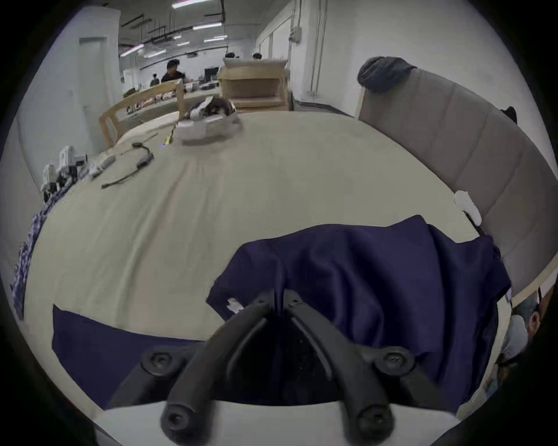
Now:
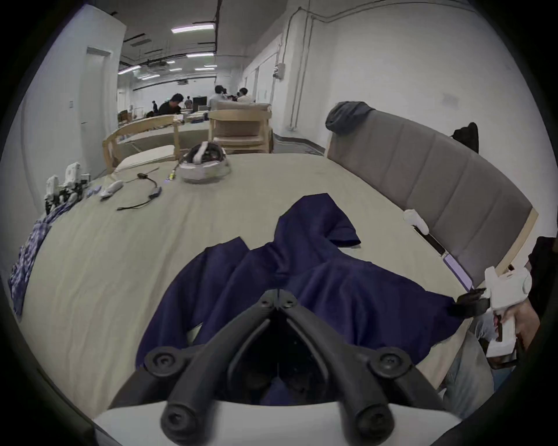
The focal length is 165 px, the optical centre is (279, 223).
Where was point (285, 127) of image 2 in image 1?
[305, 92]
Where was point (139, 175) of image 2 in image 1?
[133, 145]
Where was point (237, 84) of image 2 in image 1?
[250, 51]
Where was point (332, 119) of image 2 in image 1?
[365, 74]
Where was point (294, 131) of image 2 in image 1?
[315, 96]
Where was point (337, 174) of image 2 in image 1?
[374, 137]
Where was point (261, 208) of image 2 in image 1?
[282, 172]
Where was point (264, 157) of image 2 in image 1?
[284, 114]
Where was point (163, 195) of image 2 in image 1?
[153, 162]
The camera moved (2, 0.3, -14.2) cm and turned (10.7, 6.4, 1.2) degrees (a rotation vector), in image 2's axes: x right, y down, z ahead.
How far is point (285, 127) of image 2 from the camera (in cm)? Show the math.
Match in image 1: (305, 92)
Lens distortion: too large to triangulate
Depth by eye ≈ 325.4 cm
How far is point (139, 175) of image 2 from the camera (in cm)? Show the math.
Match in image 1: (133, 145)
Lens distortion: too large to triangulate
Depth by eye ≈ 55.0 cm
